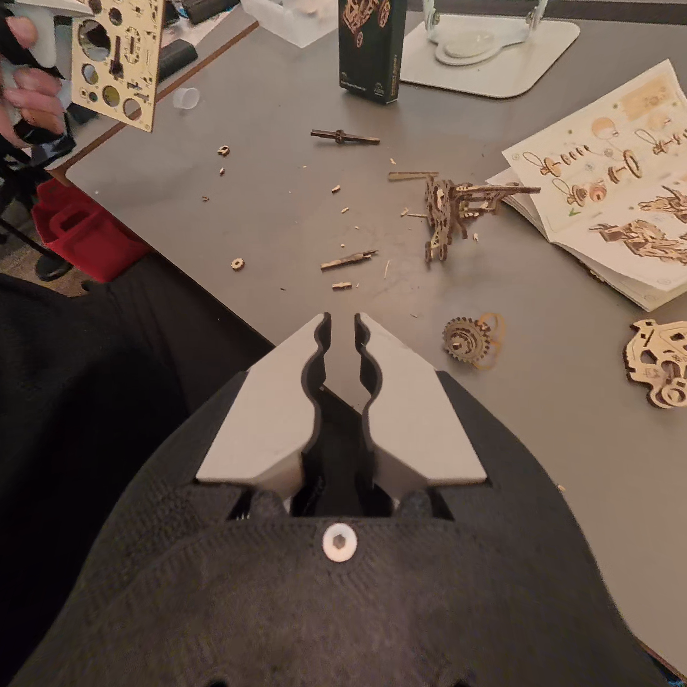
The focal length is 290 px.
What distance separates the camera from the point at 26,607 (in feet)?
0.456

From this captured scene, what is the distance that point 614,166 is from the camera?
24.7cm

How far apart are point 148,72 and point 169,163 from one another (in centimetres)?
12.6

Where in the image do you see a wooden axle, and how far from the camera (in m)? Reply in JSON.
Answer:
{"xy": [344, 137], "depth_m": 0.359}

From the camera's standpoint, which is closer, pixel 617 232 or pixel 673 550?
pixel 673 550

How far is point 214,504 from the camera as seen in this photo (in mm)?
58

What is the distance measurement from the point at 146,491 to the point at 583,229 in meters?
0.326

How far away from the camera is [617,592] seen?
15.2 centimetres

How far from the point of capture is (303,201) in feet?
1.104

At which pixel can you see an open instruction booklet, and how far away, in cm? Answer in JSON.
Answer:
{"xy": [613, 193], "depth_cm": 24.7}

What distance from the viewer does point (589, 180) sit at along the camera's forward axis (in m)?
0.245

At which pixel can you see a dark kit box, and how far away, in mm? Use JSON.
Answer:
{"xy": [371, 52], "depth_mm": 350}

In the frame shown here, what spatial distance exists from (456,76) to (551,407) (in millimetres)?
426

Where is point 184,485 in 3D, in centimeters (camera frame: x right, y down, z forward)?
(-3.4, 3.0, 6.2)

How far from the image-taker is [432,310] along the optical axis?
0.244 meters

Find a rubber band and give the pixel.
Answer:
[500, 327]

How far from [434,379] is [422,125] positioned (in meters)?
0.385

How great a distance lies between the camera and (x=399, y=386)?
3.47 inches

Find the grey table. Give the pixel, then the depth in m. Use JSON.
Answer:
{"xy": [260, 186], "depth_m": 0.366}

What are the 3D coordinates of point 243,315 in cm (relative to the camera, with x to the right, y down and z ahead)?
(-9.9, -2.7, 28.3)

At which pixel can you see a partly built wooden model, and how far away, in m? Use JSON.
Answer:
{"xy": [446, 212], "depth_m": 0.239}

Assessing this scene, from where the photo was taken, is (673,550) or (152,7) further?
(152,7)
